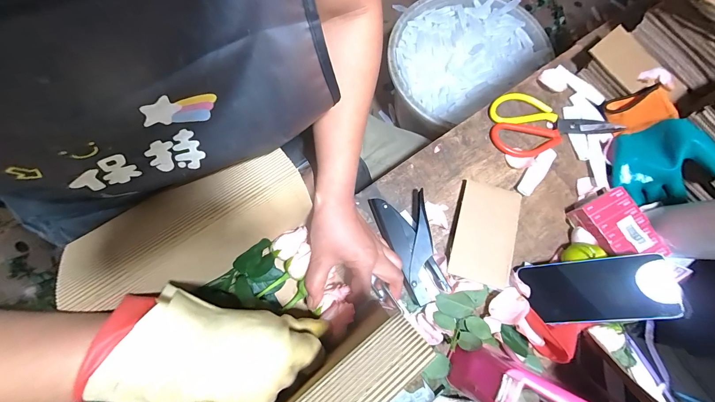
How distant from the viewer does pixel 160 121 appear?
204 millimetres

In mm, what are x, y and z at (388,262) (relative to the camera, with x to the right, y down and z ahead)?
(38, 76, 386)

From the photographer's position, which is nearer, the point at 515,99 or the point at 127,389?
the point at 127,389

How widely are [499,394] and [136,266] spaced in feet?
1.161

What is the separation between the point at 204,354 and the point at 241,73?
0.208 metres

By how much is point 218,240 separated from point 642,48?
682mm

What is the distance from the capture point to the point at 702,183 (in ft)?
1.462

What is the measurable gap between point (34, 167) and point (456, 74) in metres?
1.088

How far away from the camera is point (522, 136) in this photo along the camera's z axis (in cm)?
49.2

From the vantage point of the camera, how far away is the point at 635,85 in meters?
0.486

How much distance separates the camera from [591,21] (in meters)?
1.619

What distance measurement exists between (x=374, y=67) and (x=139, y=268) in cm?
30.1

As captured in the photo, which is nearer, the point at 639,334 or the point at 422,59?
the point at 639,334

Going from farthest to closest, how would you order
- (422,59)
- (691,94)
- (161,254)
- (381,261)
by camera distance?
(422,59)
(691,94)
(381,261)
(161,254)

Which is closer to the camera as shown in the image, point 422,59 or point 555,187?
point 555,187

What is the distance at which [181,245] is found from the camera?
263mm

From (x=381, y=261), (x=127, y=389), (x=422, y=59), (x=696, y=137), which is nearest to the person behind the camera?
(x=127, y=389)

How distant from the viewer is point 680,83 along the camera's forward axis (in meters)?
0.488

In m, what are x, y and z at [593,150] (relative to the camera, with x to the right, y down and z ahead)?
(0.367, -0.078, 0.485)

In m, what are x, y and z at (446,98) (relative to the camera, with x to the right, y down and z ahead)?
(0.288, -0.333, 1.014)

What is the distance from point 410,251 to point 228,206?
9.47 inches

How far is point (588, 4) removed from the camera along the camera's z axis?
5.409ft

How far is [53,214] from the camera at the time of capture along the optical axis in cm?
28.8
